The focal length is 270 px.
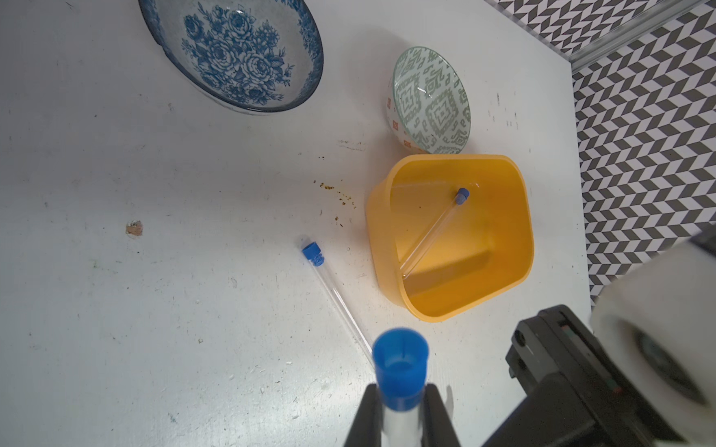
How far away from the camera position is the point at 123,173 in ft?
0.752

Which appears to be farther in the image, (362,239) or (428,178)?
(428,178)

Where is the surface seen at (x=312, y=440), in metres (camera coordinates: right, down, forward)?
(-0.045, 0.205, 0.271)

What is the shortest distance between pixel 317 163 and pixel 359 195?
0.058 metres

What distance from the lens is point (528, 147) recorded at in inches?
20.55

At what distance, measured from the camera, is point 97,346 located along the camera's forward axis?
0.692 ft

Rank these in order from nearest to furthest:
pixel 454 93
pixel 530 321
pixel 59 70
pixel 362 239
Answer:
pixel 530 321 → pixel 59 70 → pixel 362 239 → pixel 454 93

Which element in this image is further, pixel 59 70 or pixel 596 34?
pixel 596 34

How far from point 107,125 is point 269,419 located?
262mm

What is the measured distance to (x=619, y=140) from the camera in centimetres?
58.4

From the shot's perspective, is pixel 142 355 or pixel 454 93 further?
pixel 454 93

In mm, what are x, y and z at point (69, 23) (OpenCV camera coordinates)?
(-206, -134, 226)

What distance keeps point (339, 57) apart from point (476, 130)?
9.96 inches

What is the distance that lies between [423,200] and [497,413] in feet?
1.106

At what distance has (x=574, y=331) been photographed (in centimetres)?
11.5

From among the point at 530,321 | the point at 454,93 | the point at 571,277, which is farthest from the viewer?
the point at 571,277

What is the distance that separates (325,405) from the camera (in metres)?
0.281

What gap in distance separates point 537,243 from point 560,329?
47.1 centimetres

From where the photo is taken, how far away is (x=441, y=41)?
42.7 cm

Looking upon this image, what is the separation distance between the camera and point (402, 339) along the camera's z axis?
0.084m

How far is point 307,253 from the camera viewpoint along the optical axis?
27.8 centimetres

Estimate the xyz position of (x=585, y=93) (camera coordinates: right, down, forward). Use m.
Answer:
(0.568, -0.307, 0.641)

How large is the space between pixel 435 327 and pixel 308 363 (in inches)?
7.00
